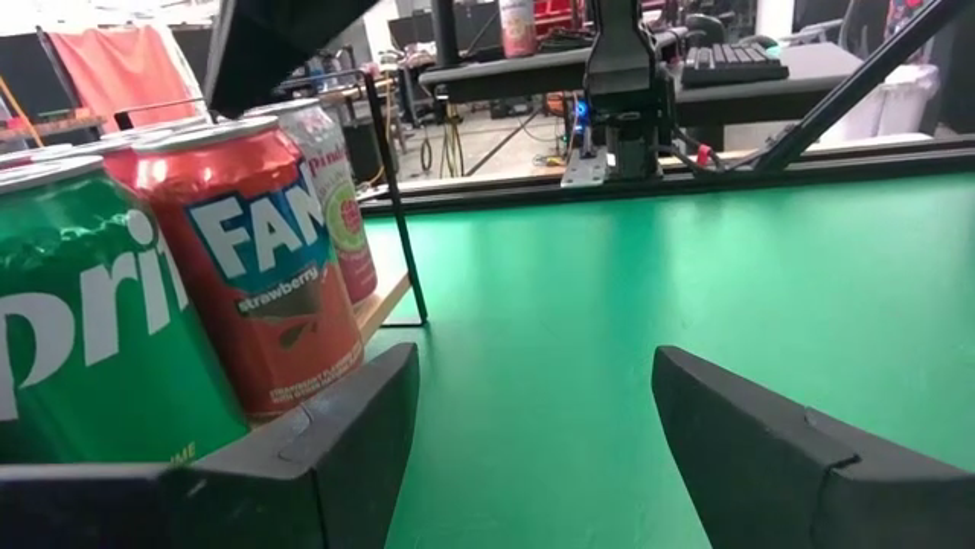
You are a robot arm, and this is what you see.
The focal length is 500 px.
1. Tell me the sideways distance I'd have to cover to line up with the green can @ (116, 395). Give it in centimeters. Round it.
Should be 12cm left.
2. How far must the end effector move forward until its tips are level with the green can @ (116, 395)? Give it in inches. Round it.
Around 1in to go.
